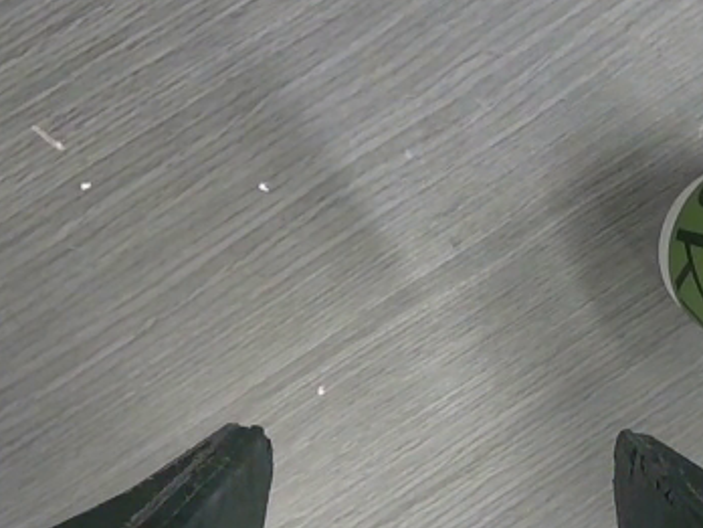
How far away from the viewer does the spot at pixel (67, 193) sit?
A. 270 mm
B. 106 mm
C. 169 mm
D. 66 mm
A. 270 mm
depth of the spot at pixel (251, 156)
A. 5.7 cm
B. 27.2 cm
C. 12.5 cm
B. 27.2 cm
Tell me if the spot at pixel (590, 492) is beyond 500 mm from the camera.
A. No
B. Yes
A. No
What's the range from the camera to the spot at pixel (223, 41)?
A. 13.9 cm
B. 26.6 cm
B. 26.6 cm
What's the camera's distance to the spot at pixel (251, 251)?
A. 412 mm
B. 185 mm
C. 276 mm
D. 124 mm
C. 276 mm
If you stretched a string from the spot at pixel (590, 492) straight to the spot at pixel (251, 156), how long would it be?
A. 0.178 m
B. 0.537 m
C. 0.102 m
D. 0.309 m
A. 0.178 m
